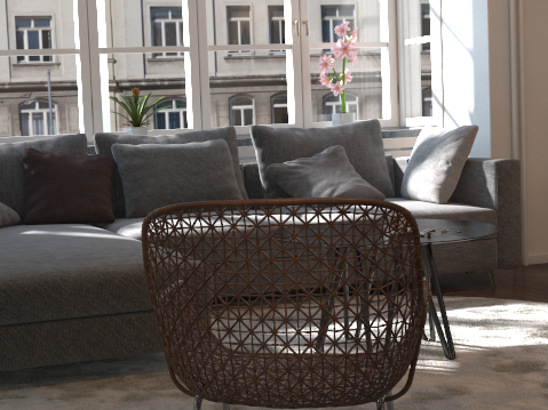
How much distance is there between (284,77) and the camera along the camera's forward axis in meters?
55.3

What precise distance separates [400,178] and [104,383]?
301cm

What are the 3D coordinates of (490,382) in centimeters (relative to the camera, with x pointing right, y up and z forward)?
(70, -58, 342)

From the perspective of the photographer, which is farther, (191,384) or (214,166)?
(214,166)

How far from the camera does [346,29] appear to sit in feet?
20.7

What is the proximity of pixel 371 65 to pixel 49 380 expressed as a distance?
172 ft

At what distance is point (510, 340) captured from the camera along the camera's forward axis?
13.2 ft

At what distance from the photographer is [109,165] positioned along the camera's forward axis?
5227mm

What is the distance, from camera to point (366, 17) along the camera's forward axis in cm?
5495

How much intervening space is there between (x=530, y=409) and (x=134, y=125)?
3.33 metres

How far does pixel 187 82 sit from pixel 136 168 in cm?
3223

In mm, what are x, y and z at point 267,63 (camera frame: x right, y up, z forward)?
(-415, 7703, 55309)

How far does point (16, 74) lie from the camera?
58029 mm

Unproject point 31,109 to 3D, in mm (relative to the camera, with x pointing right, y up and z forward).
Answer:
(-14178, 5642, 58091)

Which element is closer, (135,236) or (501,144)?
(135,236)

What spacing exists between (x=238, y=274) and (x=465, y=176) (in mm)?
3320

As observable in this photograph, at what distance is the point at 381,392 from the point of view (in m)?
2.49

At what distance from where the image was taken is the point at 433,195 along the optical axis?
17.7 feet

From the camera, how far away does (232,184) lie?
539cm

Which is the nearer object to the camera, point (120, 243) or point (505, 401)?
point (505, 401)

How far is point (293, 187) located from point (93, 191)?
3.63 feet

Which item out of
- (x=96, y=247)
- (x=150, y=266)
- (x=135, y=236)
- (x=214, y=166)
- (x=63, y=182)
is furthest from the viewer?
(x=214, y=166)

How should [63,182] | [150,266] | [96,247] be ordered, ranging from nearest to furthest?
[150,266], [96,247], [63,182]
